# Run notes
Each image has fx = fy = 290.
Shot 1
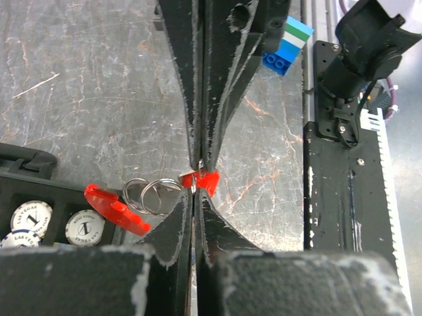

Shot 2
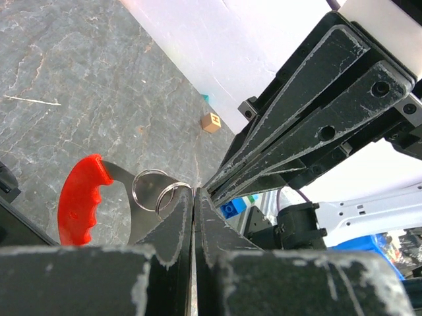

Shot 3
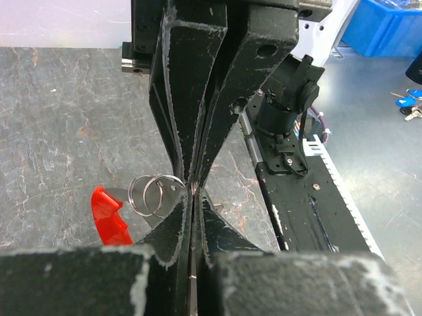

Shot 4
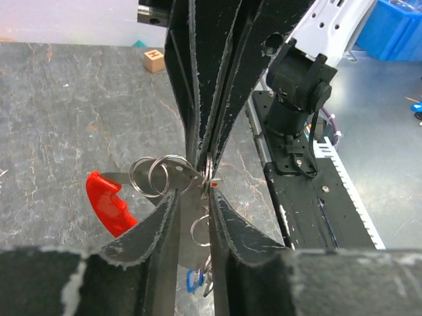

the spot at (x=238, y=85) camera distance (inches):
5.0
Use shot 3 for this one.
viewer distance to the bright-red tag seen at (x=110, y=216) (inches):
7.3
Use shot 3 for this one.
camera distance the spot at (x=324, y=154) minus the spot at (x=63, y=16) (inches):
-3.8
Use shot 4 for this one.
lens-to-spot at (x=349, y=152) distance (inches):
19.4
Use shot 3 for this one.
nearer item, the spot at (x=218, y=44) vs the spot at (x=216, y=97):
spot at (x=218, y=44)
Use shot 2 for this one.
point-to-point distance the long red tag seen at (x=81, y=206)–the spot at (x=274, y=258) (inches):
6.6
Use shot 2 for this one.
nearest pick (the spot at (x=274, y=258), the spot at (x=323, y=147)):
spot at (x=274, y=258)
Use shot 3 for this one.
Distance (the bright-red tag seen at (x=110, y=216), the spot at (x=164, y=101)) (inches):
3.3
